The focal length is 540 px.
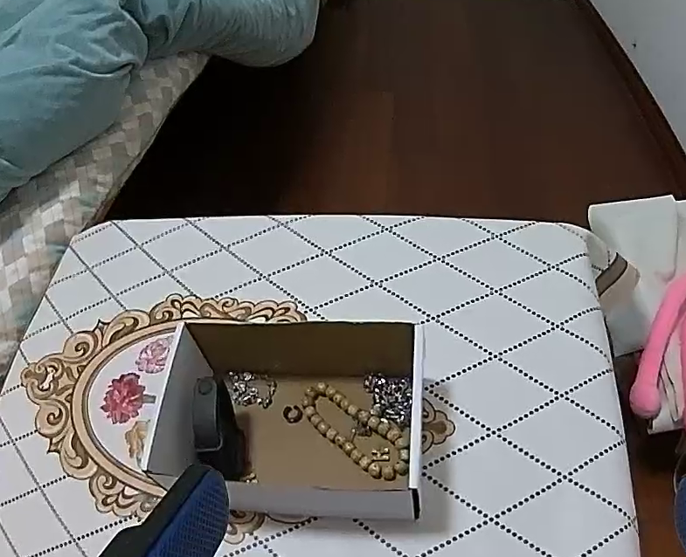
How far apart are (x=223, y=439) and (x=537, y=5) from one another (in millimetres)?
2249

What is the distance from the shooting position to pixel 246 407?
0.425 meters

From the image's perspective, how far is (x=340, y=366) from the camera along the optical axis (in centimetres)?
41.8

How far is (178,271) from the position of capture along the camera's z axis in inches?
21.09

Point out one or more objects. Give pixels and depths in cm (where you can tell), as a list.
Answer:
- black watch (211, 418): 36.4 cm
- wooden bead bracelet (359, 422)
- open white cardboard box (324, 501): 32.5 cm

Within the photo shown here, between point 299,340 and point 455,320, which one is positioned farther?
point 455,320

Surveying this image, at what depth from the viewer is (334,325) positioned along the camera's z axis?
15.03 inches

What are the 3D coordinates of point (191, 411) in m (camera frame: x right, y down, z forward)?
(-0.120, 0.099, 0.397)

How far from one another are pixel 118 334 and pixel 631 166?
128.7 cm

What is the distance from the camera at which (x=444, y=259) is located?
501mm

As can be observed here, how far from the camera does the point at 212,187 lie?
4.457 ft

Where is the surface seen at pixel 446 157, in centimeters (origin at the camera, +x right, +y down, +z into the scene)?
(25.5, -31.1, 133.4)

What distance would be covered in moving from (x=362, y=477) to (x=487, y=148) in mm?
1139

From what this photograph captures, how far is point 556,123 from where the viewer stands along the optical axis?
4.586ft

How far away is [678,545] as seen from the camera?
659 mm

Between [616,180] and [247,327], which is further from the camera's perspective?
[616,180]

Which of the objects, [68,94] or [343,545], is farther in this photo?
[68,94]

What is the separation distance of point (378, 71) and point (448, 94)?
0.892ft
